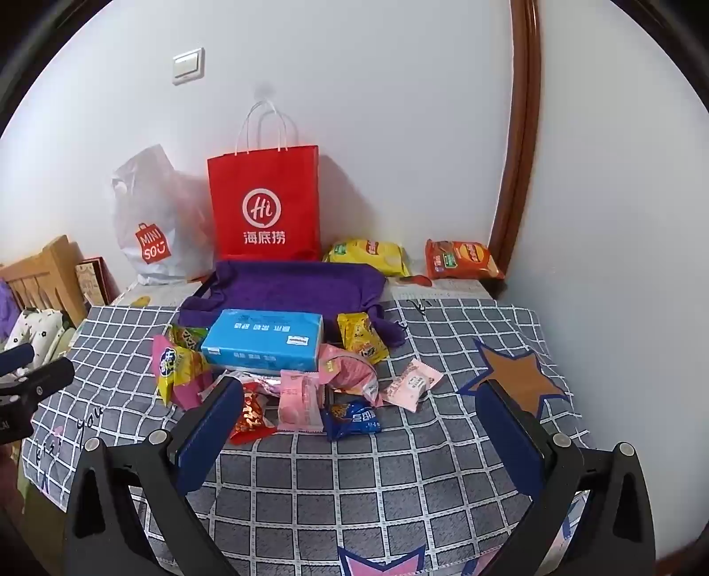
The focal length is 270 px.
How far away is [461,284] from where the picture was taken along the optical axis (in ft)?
1.96

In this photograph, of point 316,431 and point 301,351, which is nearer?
point 316,431

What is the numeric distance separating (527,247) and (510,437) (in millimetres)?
638

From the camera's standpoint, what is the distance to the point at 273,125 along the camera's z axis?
1.604 ft

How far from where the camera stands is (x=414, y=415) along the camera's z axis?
307 mm

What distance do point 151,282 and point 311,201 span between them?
0.44 meters

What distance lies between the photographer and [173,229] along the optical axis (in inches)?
18.23

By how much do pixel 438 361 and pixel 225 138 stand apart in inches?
25.08

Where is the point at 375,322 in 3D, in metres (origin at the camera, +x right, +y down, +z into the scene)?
(0.022, 0.030, 0.401)

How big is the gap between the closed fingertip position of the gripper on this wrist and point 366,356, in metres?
0.23

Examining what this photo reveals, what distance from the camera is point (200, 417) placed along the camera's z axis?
0.07 metres

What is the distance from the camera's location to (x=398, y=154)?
55.0 cm

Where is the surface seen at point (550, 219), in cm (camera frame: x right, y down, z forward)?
(41.2, -18.1, 47.0)

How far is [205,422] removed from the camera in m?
0.07

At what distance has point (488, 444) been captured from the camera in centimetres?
26.0

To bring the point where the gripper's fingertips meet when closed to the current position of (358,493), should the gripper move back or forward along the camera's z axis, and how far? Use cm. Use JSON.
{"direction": "forward", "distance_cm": 9.4}

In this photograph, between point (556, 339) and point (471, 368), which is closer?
point (471, 368)

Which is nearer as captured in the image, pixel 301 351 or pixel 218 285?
pixel 301 351

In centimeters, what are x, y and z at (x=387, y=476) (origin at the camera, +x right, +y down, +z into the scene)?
(2.7, 17.7, 23.7)

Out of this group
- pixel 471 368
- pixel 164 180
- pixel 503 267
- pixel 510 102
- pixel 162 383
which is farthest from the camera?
pixel 503 267

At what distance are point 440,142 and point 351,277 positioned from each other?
1.235 ft

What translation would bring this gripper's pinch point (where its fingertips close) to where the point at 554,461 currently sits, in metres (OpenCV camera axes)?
(0.054, 0.009, -0.076)

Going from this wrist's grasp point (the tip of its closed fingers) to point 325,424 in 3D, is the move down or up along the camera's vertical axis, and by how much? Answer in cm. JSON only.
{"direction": "down", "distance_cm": 9.8}

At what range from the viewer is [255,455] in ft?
0.78

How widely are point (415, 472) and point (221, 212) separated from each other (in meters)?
0.57

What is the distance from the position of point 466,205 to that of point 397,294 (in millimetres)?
313

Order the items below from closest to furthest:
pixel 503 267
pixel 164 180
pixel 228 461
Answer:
1. pixel 228 461
2. pixel 164 180
3. pixel 503 267
